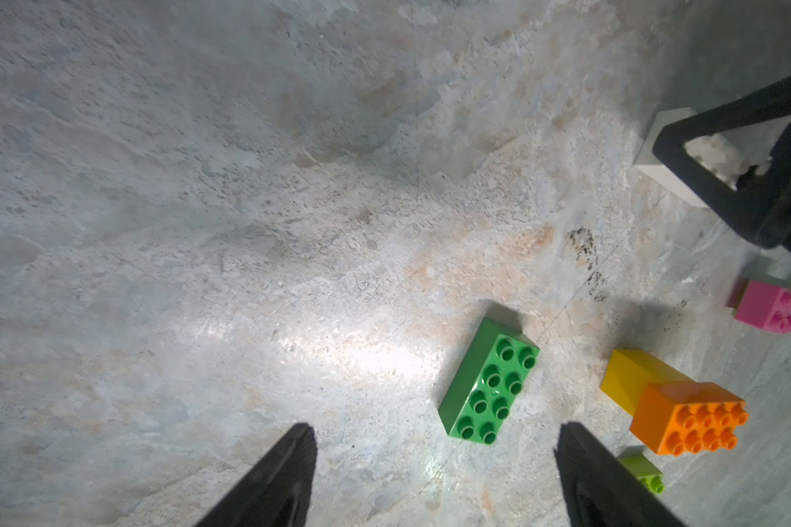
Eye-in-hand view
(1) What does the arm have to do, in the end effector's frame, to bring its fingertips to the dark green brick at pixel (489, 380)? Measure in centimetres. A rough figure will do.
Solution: 3 cm to the right, 5 cm down, 7 cm forward
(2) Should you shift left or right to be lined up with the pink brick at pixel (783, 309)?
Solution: right
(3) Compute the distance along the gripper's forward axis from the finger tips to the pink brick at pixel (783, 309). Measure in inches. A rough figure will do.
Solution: 5 in
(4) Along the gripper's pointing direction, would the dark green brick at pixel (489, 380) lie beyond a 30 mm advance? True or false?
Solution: true
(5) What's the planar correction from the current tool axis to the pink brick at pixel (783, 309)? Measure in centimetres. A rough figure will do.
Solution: 26 cm to the right, 5 cm down
